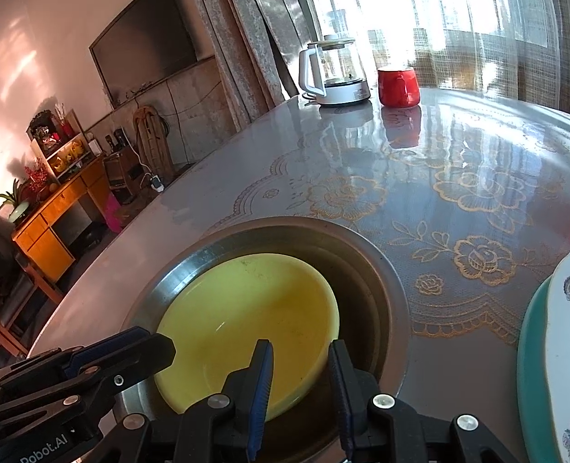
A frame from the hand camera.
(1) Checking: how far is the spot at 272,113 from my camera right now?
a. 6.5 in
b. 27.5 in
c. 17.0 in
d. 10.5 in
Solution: b. 27.5 in
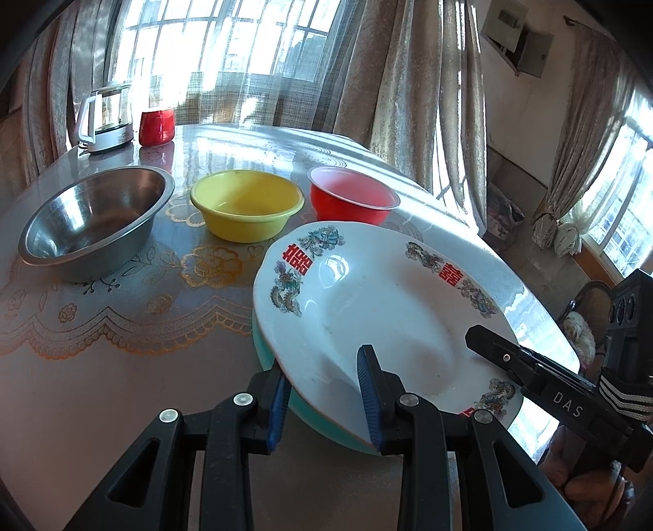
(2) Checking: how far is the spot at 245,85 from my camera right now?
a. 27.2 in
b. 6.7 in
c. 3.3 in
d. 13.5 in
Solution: a. 27.2 in
